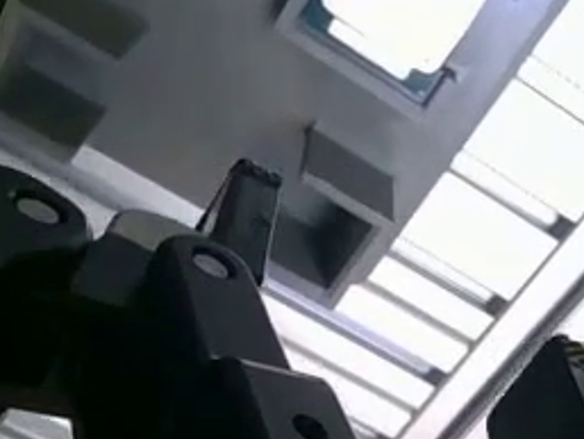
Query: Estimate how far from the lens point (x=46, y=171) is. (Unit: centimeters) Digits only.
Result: 33.2
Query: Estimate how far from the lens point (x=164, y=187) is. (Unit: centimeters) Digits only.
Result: 32.6
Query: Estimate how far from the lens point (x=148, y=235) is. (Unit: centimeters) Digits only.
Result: 11.7
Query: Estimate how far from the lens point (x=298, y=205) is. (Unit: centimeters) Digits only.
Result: 32.3
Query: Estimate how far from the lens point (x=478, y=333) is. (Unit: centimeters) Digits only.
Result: 34.6
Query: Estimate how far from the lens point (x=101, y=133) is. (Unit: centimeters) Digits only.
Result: 31.6
